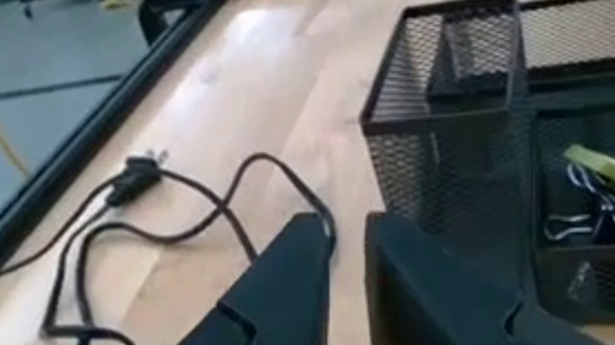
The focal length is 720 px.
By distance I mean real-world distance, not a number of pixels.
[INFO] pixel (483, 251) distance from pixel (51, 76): 316.9 centimeters
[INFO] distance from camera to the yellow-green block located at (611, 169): 29.7 centimeters
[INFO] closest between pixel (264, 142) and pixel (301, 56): pixel (264, 142)
